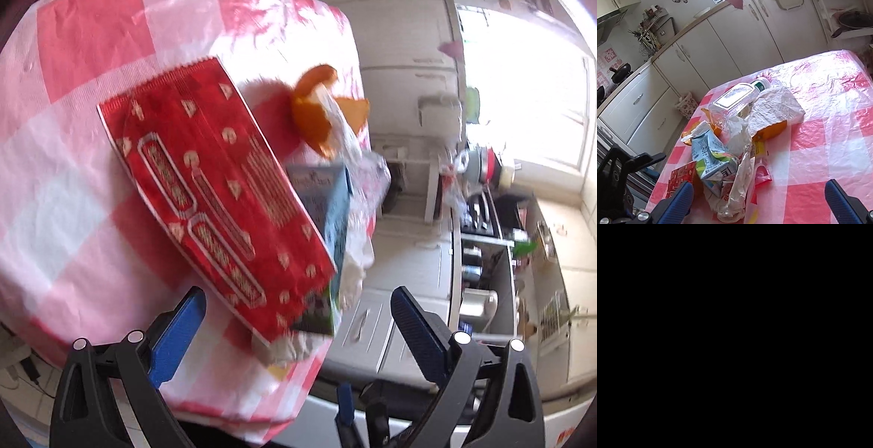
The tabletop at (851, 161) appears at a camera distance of 6.4 inches.
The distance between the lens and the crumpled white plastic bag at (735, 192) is 7.5 inches.
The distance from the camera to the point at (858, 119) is 7.9 inches.
